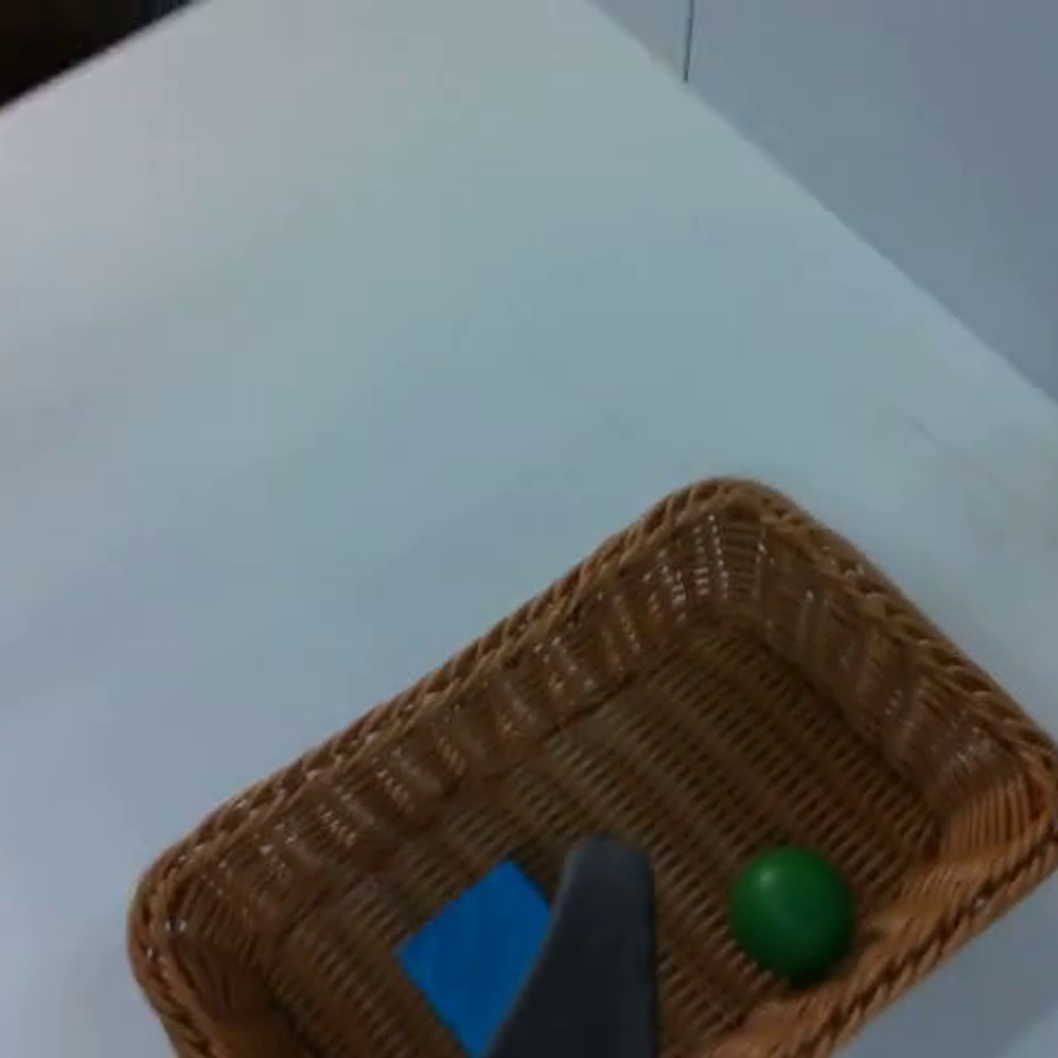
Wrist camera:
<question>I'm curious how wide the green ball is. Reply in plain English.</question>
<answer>Best guess: 4.4 centimetres.</answer>
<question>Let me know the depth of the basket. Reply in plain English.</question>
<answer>I'd estimate 49.0 centimetres.</answer>
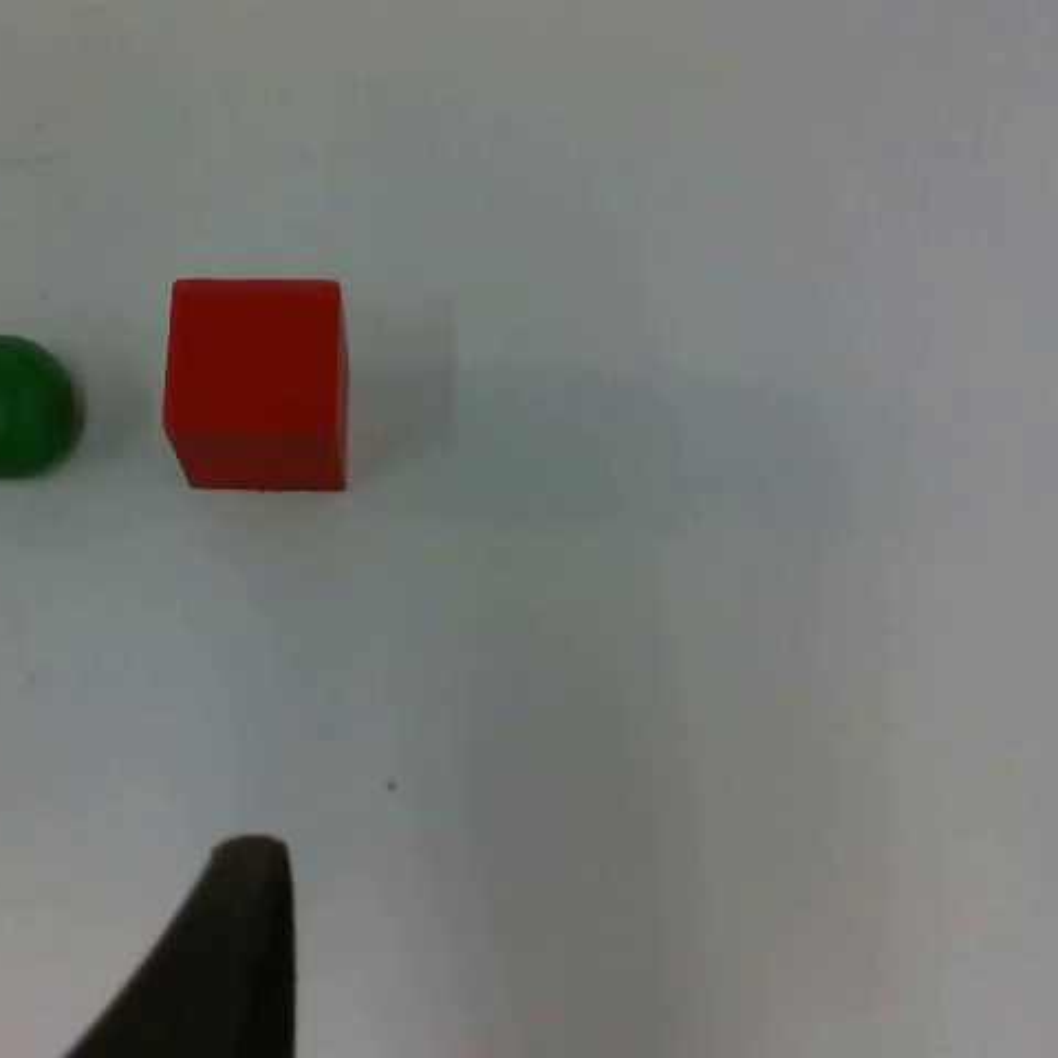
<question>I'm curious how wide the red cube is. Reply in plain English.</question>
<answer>Best guess: 5.0 centimetres.</answer>
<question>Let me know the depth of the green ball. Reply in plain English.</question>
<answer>I'd estimate 38.8 centimetres.</answer>
